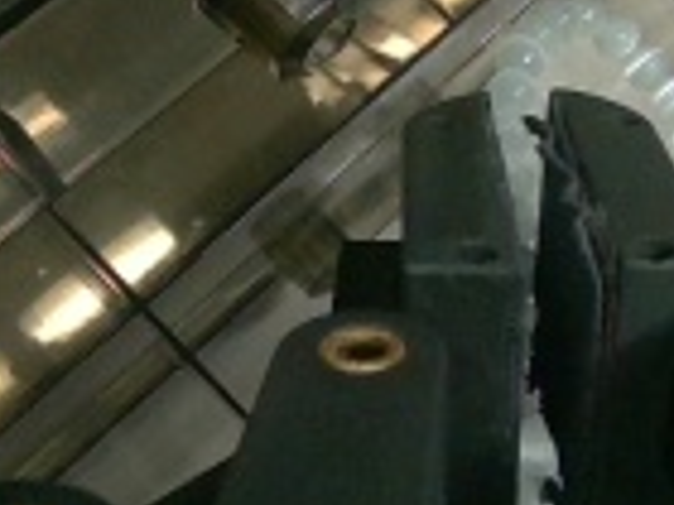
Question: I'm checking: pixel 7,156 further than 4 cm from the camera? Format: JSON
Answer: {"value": true}

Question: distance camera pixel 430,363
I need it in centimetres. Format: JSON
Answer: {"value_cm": 7.2}

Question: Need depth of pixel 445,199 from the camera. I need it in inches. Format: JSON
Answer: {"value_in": 3.5}

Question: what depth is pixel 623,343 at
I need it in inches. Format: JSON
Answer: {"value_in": 3.1}

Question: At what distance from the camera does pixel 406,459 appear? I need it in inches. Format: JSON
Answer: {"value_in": 2.5}

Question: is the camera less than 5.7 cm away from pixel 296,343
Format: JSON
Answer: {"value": false}

